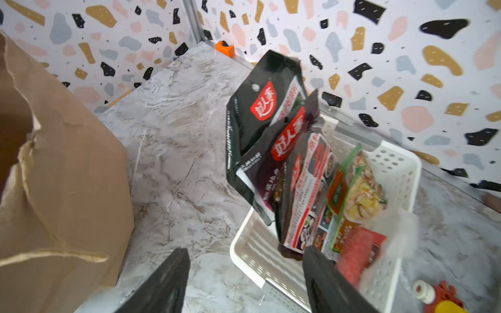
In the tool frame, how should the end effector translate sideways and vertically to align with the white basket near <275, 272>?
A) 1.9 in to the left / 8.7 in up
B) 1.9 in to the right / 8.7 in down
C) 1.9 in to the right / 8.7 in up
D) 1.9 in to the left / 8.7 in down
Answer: B) 1.9 in to the right / 8.7 in down
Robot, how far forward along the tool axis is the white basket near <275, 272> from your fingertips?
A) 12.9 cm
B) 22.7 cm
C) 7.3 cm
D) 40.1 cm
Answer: A) 12.9 cm
